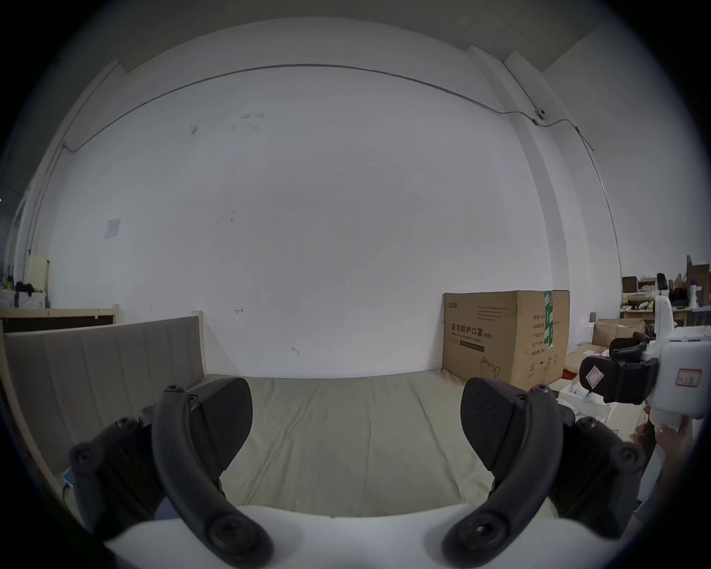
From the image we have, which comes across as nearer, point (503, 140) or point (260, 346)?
point (260, 346)

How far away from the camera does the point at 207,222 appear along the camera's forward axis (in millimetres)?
1080

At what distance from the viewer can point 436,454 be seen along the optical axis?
1.482ft

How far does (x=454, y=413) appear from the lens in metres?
0.67

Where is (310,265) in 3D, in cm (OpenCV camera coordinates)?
(-25.9, -11.5, 117.1)

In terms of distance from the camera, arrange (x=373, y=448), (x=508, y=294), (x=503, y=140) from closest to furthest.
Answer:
(x=373, y=448), (x=508, y=294), (x=503, y=140)

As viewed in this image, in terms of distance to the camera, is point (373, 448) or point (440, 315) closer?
point (373, 448)

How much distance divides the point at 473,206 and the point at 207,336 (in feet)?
6.70

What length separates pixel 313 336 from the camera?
3.774 ft

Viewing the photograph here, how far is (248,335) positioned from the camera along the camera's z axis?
1.09 metres

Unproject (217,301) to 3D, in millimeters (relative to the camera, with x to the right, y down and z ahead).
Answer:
(-819, 94, 1071)

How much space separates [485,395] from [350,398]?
37.02 inches

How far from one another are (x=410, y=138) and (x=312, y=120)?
75.6cm

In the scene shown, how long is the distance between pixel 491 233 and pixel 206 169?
2167mm

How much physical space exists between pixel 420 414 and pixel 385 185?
4.262 ft

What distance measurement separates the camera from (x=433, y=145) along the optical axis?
136.7cm

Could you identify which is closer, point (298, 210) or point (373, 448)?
point (373, 448)

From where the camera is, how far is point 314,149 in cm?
121.4

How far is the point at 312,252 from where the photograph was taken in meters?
1.18

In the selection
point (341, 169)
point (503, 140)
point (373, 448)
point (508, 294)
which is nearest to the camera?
point (373, 448)

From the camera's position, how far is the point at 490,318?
0.86 m

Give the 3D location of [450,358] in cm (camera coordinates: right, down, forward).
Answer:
(58.8, 45.4, 116.9)

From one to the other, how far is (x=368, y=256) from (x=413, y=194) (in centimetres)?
54.7
